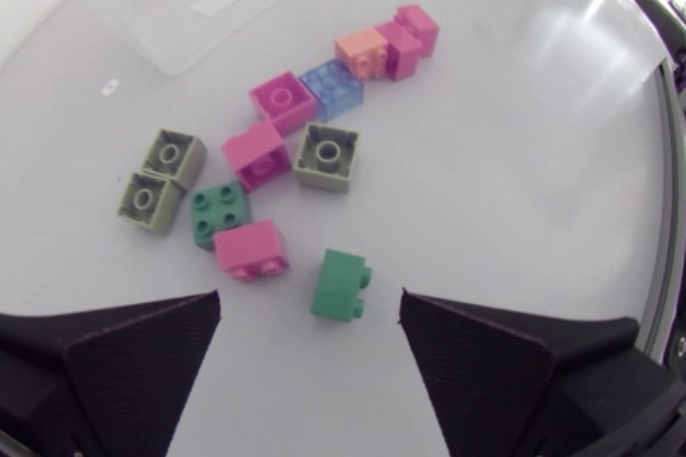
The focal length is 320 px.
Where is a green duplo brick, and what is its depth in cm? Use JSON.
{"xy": [340, 285], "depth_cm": 14.3}
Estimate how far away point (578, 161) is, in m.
0.180
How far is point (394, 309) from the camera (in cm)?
16.6
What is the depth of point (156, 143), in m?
0.186
